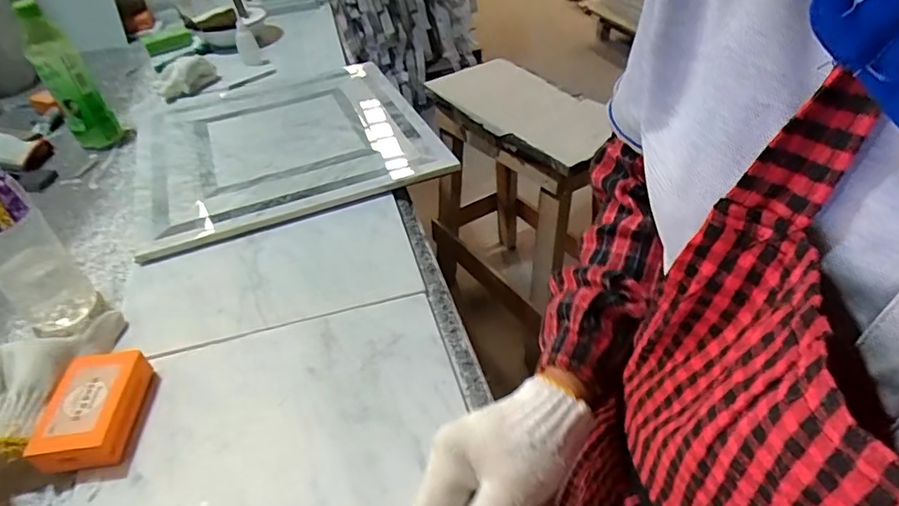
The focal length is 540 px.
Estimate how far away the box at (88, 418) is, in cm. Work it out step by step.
Edge pixels: (113, 352), (64, 472)
Actual size ≈ 10.8 cm
Size in the image = √((113 − 64)² + (472 − 352)²) = 130 px
Depth = focal length × actual size ÷ size in the image = 540 × 10.8 ÷ 130 = 44.9 cm
